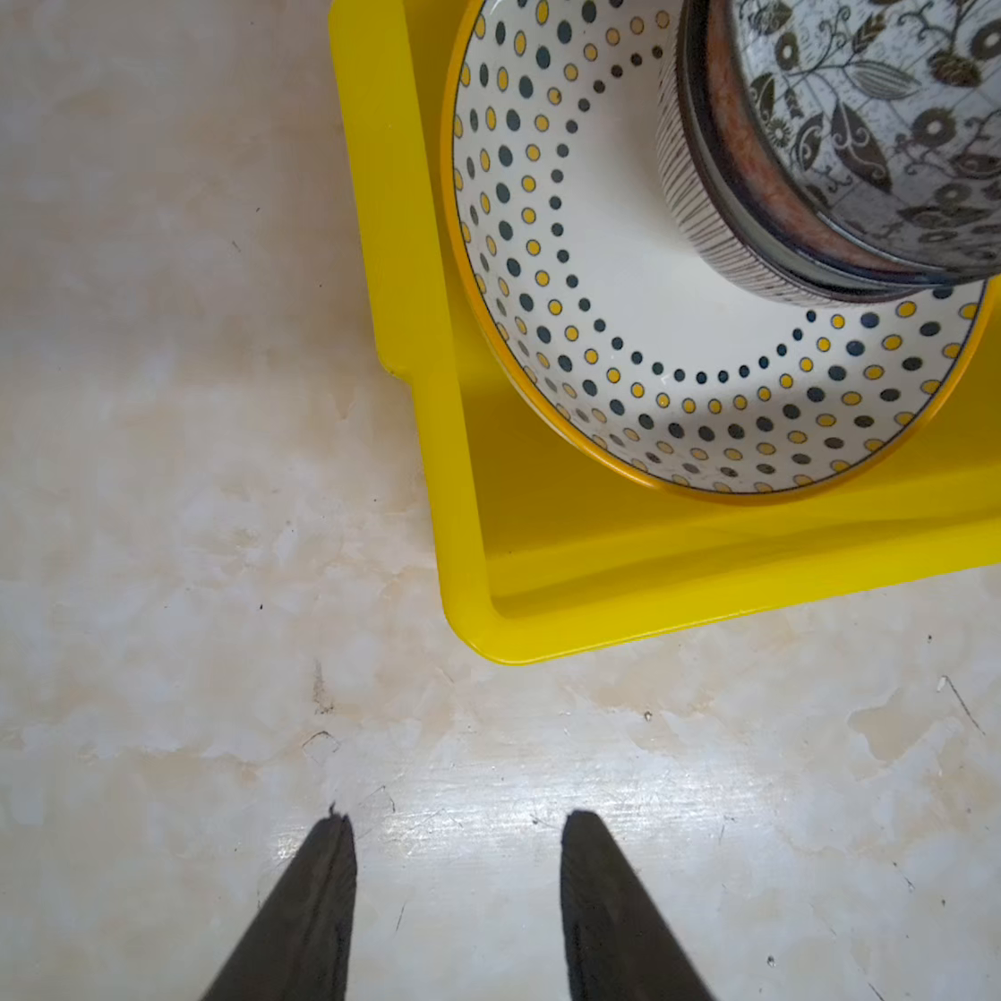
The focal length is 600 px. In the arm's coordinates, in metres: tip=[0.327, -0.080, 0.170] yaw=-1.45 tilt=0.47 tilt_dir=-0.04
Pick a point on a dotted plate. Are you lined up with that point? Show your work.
Dotted plate: at (738, 397)
Where the gripper would land: (414, 640)
Gap right in the image ≈ 0.121 m
Gap up in the image ≈ 0.092 m
Image right, in the arm's axes = (cos(yaw), sin(yaw)) = (cos(-1.45), sin(-1.45)) = (0.121, -0.993)
Image up, in the arm's axes = (-sin(yaw), cos(yaw)) = (0.993, 0.121)
Move = gap right * image right + gap up * image up = 0.121 * (0.121, -0.993) + 0.092 * (0.993, 0.121) = (0.106, -0.109) m
New position = tip + move = (0.327, -0.080) + (0.106, -0.109) = (0.433, -0.189) m
Length of the move = sqrt(0.106^2 + (-0.109)^2) = 0.152 m
Lined up (within 0.02 m)? 0.152 >= 0.02, so no
